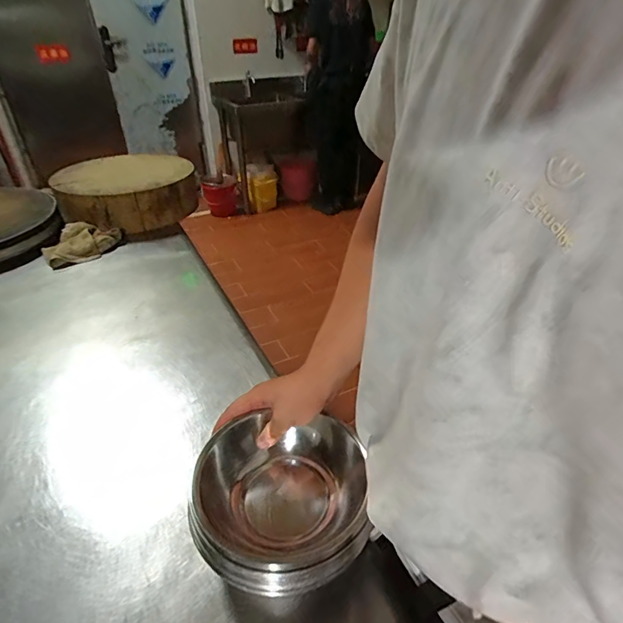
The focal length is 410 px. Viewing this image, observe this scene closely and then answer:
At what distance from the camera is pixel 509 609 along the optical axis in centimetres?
26.5

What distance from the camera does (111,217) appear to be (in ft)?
3.736

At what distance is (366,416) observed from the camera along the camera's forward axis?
0.380m

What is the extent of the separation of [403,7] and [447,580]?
37.7cm

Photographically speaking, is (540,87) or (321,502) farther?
(321,502)

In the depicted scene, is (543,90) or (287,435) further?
(287,435)

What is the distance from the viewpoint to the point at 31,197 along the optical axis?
51.24 inches

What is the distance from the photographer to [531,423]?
0.216 meters

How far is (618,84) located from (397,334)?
0.183 m

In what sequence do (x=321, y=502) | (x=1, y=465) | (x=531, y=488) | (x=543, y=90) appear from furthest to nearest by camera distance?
(x=1, y=465) > (x=321, y=502) > (x=531, y=488) > (x=543, y=90)

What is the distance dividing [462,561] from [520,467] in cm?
9.4

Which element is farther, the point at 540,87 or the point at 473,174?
the point at 473,174

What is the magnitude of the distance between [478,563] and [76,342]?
761 millimetres

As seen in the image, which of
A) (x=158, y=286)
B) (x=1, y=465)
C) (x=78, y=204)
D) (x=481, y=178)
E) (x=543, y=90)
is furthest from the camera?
(x=78, y=204)

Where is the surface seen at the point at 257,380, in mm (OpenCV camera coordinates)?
(-90, 115, 688)

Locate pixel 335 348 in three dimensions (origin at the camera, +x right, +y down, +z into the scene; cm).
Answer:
(2.8, 4.4, 48.9)

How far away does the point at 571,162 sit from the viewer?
0.521ft

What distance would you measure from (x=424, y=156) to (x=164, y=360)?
611 millimetres

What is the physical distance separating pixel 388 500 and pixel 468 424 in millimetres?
107

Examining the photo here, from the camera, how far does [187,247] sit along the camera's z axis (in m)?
1.092

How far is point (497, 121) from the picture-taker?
0.581 ft

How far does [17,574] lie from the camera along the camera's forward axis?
45.7 cm

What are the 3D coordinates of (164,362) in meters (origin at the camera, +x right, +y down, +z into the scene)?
(-0.254, 0.089, 0.716)
